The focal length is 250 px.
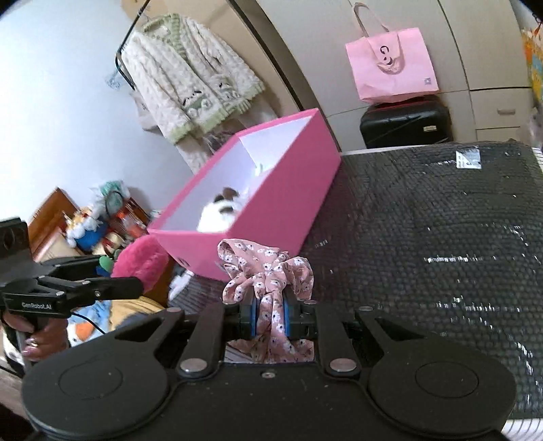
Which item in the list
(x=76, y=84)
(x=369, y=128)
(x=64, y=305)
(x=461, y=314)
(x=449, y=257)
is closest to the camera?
(x=64, y=305)

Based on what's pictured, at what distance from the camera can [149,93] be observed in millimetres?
865

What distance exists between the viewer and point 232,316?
0.326 ft

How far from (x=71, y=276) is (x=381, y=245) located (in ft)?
1.155

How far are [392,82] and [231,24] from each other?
854 mm

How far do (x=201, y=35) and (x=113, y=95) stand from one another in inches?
28.48

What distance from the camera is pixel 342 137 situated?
1.131 meters

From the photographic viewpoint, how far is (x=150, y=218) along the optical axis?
1293mm

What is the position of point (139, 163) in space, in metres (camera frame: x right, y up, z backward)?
(-0.822, 0.473, -1.427)

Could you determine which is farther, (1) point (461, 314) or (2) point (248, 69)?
(2) point (248, 69)

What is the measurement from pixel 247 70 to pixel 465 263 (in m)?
1.229

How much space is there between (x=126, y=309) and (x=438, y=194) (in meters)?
1.134

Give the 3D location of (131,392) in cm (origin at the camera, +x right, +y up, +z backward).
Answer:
(-2.9, -3.3, -4.0)

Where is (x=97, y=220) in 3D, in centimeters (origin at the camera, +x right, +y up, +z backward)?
(-90.3, 8.8, -112.5)

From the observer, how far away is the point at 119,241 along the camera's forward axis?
46.93 inches

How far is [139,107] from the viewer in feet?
4.313

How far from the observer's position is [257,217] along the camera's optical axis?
0.914 ft

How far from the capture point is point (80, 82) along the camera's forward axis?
3.345 ft

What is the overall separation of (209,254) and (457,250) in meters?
0.279

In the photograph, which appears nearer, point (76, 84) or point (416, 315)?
point (416, 315)

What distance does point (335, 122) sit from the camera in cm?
108.8

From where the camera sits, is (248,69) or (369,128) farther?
(248,69)

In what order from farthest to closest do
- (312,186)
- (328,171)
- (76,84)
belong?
1. (76,84)
2. (328,171)
3. (312,186)
